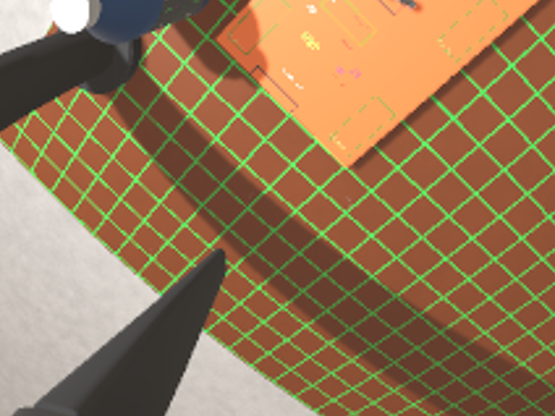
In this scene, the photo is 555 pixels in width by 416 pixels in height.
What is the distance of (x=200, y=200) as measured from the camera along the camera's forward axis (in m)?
0.549

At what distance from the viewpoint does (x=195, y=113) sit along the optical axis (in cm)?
50.5

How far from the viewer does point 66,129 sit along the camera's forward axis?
0.553 meters

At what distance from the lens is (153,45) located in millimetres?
483

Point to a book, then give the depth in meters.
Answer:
[367, 37], 0.416 meters

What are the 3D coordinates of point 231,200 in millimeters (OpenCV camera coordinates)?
(-45, -7, 539)

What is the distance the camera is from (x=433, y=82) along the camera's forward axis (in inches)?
16.51

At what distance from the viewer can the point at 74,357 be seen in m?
2.216

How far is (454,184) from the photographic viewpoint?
47.4cm

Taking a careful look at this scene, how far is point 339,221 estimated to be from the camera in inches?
20.50
